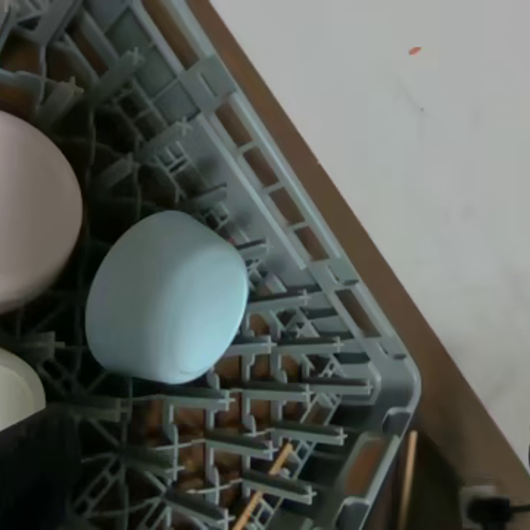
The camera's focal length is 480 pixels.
Q1. How far ahead of your fingertips is the dish rack at 302,404, counting only the way the gripper faces, in inches?
A1. 11.7 inches.

